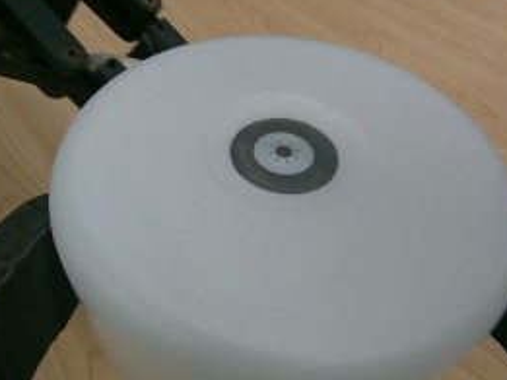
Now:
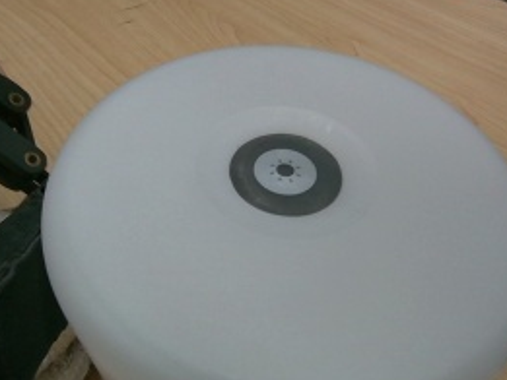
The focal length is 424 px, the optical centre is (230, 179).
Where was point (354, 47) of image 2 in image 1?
[379, 41]
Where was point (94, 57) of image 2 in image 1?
hidden
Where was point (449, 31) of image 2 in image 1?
[474, 31]
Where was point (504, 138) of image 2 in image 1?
out of view
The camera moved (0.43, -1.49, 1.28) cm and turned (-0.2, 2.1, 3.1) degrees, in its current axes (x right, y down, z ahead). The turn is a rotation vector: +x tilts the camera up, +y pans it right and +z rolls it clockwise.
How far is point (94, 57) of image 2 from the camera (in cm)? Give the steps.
In image 1: hidden, so can't triangulate
Depth ≈ 31.1 cm
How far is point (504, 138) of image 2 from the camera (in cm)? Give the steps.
In image 1: out of view, so can't triangulate
Depth ≈ 26.1 cm
